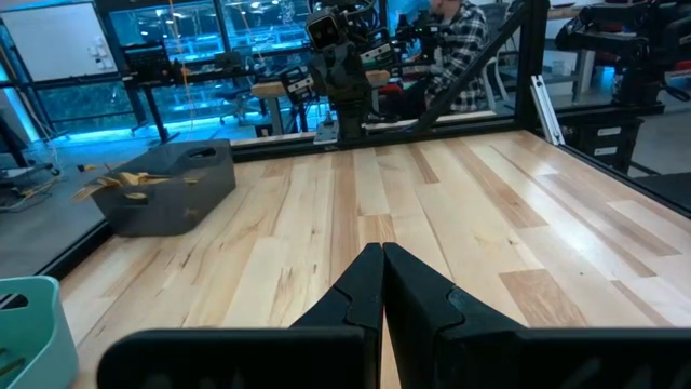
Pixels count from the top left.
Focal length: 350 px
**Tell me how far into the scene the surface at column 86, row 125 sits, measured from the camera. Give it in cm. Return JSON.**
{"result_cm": 391.1}

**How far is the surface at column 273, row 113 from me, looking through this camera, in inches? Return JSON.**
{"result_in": 76.1}

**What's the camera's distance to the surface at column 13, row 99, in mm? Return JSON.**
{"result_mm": 3582}

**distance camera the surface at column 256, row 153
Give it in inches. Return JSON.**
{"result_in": 29.3}

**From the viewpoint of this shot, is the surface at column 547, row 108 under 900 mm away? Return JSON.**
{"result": true}

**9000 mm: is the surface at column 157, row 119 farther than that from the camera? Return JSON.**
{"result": false}

